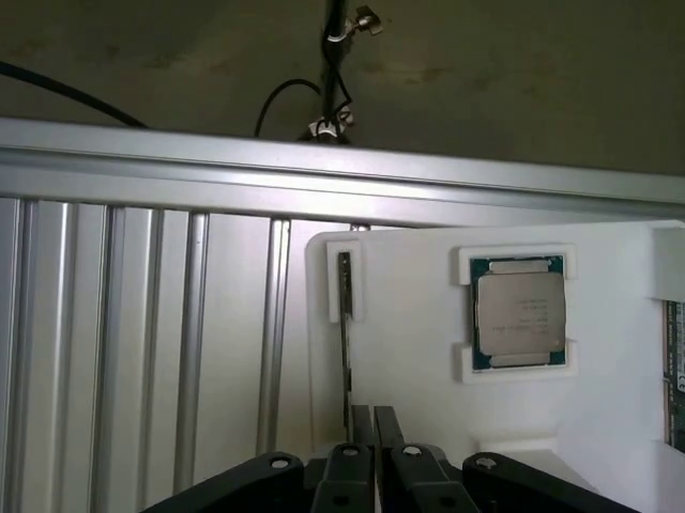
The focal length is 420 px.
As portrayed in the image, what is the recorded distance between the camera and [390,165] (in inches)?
8.31

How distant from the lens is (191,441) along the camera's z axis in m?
0.209

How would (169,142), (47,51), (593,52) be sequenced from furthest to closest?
(593,52)
(47,51)
(169,142)

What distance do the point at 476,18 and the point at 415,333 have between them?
1.161 m

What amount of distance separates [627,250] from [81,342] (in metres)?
0.275

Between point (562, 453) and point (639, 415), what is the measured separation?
0.148 feet

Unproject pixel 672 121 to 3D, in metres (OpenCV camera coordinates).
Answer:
(0.889, -0.377, 1.119)

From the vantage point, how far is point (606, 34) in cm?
112.0

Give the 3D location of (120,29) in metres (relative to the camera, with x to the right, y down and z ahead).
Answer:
(-0.546, -0.574, 1.029)

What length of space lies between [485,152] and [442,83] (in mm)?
209

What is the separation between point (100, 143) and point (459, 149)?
0.995 metres

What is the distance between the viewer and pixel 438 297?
8.09 inches

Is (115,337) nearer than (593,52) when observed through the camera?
Yes

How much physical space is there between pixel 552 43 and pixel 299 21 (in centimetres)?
67.1

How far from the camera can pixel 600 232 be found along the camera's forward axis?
0.211 m

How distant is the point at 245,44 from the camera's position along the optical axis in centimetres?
105.0

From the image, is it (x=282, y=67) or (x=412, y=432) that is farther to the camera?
(x=282, y=67)

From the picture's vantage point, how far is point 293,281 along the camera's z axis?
210 millimetres

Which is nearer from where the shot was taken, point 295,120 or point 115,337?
point 115,337

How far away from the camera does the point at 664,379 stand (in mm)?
213

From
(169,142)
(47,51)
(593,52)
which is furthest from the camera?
(593,52)

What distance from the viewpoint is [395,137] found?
3.496ft

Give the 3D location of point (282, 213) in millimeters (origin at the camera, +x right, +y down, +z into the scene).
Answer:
(-29, -24, 208)
